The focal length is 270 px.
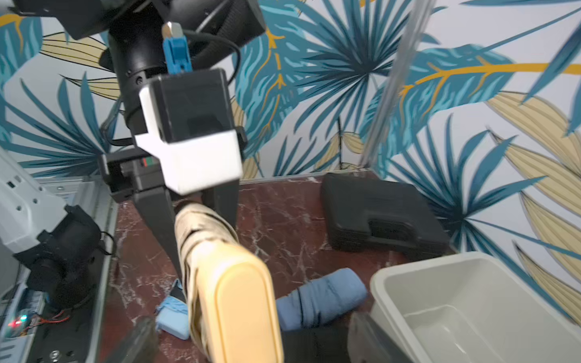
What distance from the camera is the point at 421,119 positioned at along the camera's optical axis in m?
0.752

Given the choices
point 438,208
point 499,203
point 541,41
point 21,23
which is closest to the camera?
point 21,23

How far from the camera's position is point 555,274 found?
54.7 centimetres

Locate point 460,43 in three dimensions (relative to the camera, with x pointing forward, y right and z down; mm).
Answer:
(647, 368, -285)

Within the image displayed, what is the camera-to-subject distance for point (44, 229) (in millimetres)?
293

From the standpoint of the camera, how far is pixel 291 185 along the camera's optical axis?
28.98 inches

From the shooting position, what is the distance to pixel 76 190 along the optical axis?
0.560m

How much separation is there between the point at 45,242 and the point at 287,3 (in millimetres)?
586

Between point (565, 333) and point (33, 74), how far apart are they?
0.896 metres

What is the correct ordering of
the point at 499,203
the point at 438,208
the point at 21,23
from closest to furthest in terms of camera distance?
the point at 21,23 → the point at 499,203 → the point at 438,208

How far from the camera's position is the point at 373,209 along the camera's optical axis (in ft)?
2.010

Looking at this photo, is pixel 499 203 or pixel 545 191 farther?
pixel 499 203

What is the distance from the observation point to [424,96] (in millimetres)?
739

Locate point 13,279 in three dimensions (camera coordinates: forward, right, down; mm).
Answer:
(387, -453, 150)

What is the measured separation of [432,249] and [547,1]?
1.463 ft

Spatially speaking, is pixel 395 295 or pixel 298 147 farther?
pixel 298 147

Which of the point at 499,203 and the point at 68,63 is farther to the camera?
the point at 499,203

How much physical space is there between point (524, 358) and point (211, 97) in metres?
0.516

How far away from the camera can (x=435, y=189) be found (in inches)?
28.95

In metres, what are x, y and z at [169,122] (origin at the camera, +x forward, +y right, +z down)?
(0.100, -0.047, -0.022)

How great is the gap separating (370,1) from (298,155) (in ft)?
1.302

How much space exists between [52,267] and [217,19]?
1.124ft

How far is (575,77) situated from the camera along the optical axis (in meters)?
0.501
